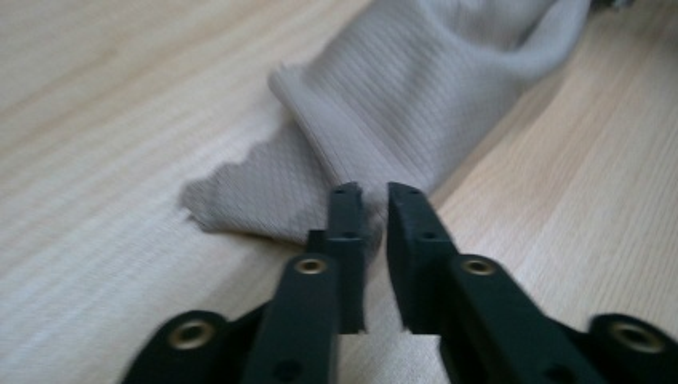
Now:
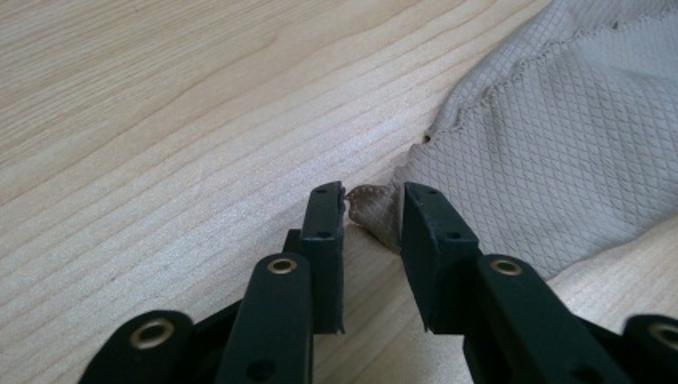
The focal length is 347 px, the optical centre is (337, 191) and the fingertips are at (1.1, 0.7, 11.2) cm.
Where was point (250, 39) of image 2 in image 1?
[84, 51]
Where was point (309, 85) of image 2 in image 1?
[153, 96]
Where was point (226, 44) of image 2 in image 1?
[56, 58]
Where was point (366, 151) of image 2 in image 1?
[214, 157]
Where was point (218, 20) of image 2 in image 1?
[45, 33]
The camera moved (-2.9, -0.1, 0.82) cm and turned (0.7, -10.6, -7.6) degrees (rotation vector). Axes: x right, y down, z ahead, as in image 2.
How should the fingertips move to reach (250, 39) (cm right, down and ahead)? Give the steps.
Same point in image 1: (84, 51)
Lens distortion: small
With the camera's turn undone = (84, 51) rotated by (-0.7, 10.6, 7.6) degrees = (190, 45)
Shift in x = 190 - 250 = -60 px
Pixels from centre = 190 - 337 = -147 px
Depth = (focal length · move right - pixels from centre · move ahead) / shift = (347 · (-2.9) - (-147) · 0.82) / (-60) = (-1006.3 - (-120.54)) / (-60) = -885.76 / (-60) = 14.8 cm
Right of the camera = (x - centre x) · depth / focal length = (250 - 337) · 14.8 / 347 = -3.7 cm
Down from the camera = (y - centre y) · depth / focal length = (39 - 191) · 14.8 / 347 = -6.5 cm
Offset = (right, down, depth) - fingertips = (-3.7, -6.5, 14.8) - (1.1, 0.7, 11.2) = (-4.8, -7.2, 3.6) cm
Between the fingers? no
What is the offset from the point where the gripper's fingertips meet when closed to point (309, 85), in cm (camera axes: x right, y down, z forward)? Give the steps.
Same point in image 1: (153, 96)
Lens distortion: small
With the camera's turn undone = (153, 96) rotated by (-0.7, 10.6, 7.6) degrees = (241, 89)
Shift in x = 241 - 309 = -68 px
Pixels from centre = 241 - 337 = -96 px
Depth = (focal length · move right - pixels from centre · move ahead) / shift = (347 · (-2.9) - (-96) · 0.82) / (-68) = (-1006.3 - (-78.72)) / (-68) = -927.58 / (-68) = 13.6 cm
Right of the camera = (x - centre x) · depth / focal length = (309 - 337) · 13.6 / 347 = -1.1 cm
Down from the camera = (y - centre y) · depth / focal length = (85 - 191) · 13.6 / 347 = -4.2 cm
Offset = (right, down, depth) - fingertips = (-1.1, -4.2, 13.6) - (1.1, 0.7, 11.2) = (-2.2, -4.9, 2.4) cm
Between the fingers? no
